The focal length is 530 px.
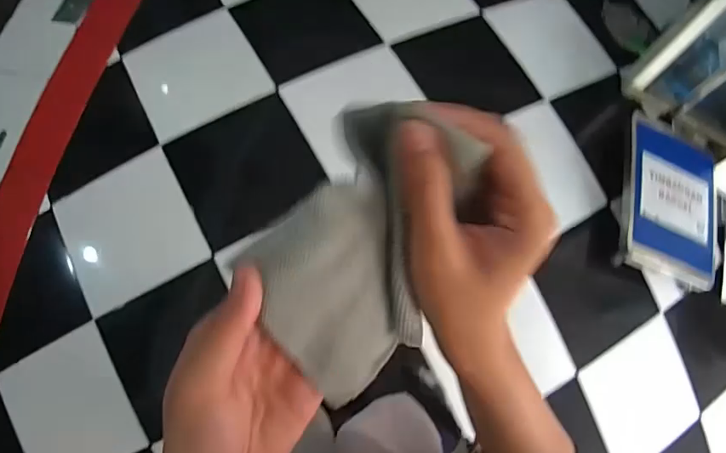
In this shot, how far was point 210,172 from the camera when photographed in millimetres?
1504

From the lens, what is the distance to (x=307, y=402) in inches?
9.24

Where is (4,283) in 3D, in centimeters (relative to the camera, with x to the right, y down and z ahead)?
(-108.2, 14.3, 131.9)

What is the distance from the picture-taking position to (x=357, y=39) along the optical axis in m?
1.625

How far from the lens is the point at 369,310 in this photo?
9.39 inches

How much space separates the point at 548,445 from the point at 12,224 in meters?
1.615

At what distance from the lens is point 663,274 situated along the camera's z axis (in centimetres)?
149.1

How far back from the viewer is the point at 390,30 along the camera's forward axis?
1.677m

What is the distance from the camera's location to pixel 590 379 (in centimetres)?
143.9

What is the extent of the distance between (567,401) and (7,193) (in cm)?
178.1

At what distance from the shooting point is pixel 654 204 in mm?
1483

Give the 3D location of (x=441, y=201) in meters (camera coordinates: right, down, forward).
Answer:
(0.033, -0.011, 0.217)

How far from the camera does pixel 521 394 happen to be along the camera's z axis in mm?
280

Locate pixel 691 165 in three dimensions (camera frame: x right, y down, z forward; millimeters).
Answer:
(1157, -253, 1579)
